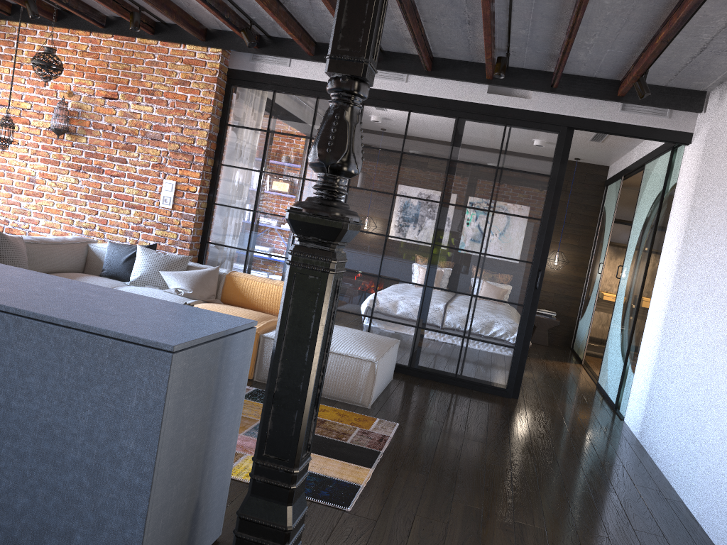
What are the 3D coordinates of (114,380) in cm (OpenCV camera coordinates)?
(-69, 29, 175)

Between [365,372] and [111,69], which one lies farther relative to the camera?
[111,69]

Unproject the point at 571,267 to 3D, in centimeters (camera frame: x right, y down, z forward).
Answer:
(310, -13, 936)

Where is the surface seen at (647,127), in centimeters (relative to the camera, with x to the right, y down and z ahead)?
(231, -122, 513)

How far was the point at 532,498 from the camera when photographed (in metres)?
3.32

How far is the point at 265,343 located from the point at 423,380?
5.47 feet

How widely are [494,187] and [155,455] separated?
14.0ft

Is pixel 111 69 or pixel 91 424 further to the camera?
pixel 111 69

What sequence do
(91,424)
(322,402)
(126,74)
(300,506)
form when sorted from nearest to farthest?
(91,424) < (300,506) < (322,402) < (126,74)

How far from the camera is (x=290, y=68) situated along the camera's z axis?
5729mm

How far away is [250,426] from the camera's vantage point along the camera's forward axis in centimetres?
358

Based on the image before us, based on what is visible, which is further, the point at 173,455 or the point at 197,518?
the point at 197,518

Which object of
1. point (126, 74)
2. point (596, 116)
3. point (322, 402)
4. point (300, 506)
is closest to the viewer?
point (300, 506)

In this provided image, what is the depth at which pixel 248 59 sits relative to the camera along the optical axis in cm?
581

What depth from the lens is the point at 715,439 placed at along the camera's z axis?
3.40 metres

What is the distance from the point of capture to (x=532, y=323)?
5448mm

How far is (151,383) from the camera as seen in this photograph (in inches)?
68.2

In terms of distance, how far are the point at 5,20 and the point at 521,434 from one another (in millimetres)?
6089

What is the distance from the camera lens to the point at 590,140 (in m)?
7.54

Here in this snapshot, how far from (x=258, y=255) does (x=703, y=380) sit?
379 cm

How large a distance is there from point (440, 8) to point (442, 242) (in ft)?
6.73

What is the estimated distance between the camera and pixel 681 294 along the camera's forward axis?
452 cm

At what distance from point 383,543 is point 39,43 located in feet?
19.0
